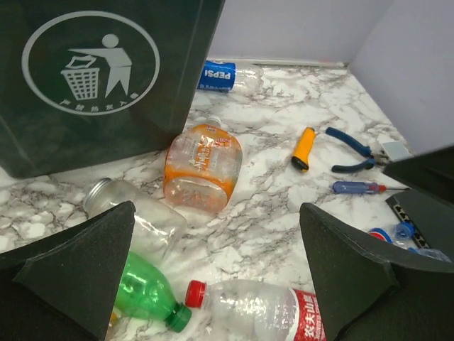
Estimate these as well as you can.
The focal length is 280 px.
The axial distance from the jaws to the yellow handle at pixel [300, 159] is 28 centimetres.
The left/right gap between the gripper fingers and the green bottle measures 9 centimetres left.
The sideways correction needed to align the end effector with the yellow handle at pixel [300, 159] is 14 centimetres right.
